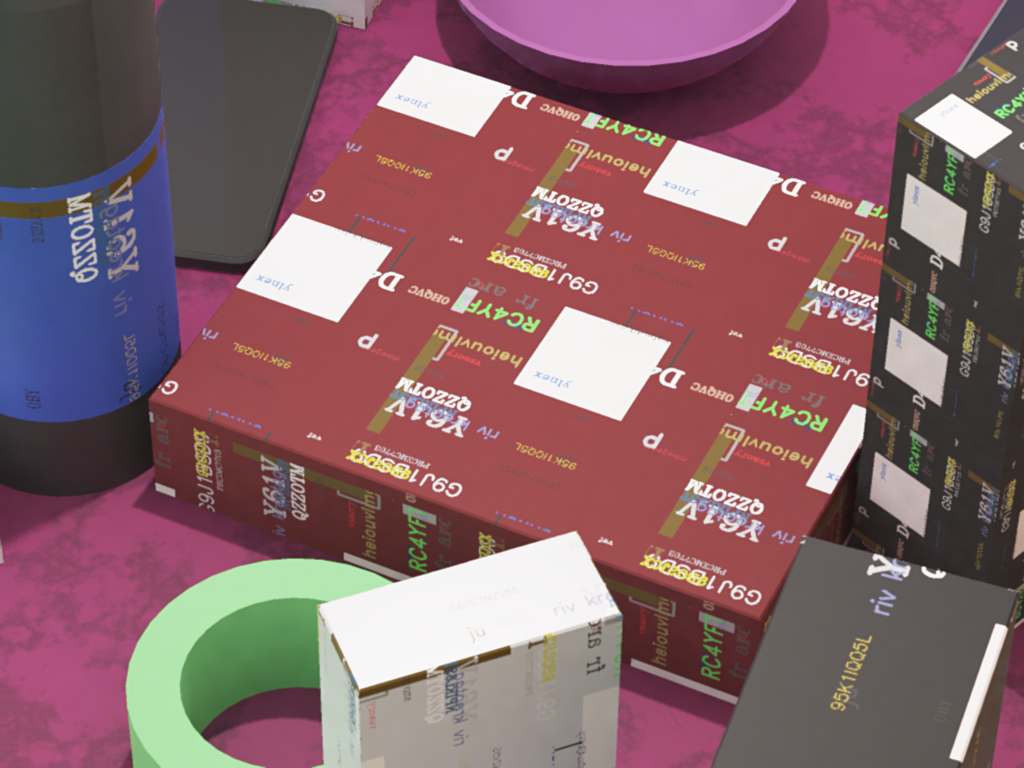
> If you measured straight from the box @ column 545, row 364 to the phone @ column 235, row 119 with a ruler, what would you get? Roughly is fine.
Somewhere around 0.2 m.
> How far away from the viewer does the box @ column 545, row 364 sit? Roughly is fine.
It's 1.4 m away.
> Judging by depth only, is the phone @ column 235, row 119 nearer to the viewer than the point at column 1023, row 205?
no
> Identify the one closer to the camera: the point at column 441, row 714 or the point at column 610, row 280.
The point at column 441, row 714 sits closer.
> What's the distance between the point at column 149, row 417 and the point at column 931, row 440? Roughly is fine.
I'd say 0.3 m.
